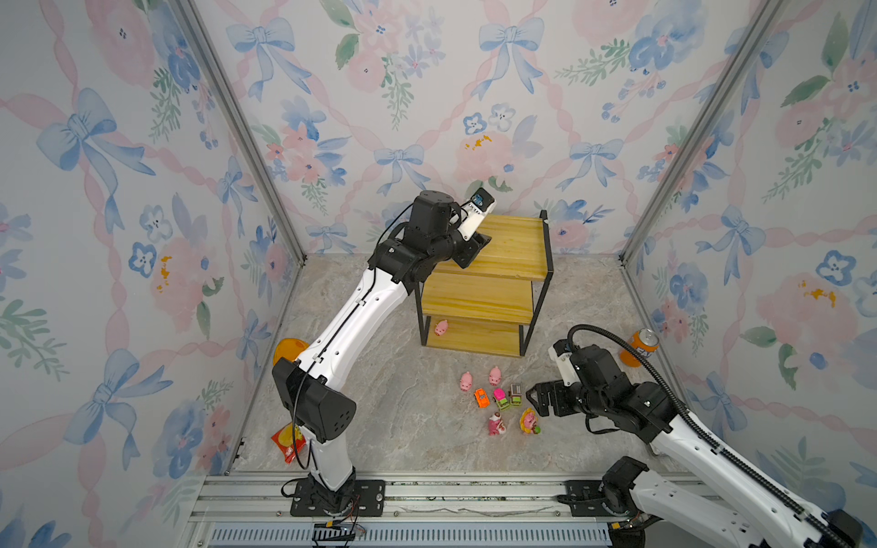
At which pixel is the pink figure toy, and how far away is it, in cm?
(496, 427), 81.7 cm
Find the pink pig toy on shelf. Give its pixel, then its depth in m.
(440, 329), 0.997 m
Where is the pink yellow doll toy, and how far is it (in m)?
(529, 421), 0.817 m
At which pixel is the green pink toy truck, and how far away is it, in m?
(499, 394), 0.878 m
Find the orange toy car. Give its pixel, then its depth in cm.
(482, 400), 87.7 cm
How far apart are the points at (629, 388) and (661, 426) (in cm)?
9.0
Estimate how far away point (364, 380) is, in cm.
93.2
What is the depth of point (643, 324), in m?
1.065
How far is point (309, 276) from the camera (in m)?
1.174
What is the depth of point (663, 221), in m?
1.071
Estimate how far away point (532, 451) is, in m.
0.824
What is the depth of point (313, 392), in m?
0.438
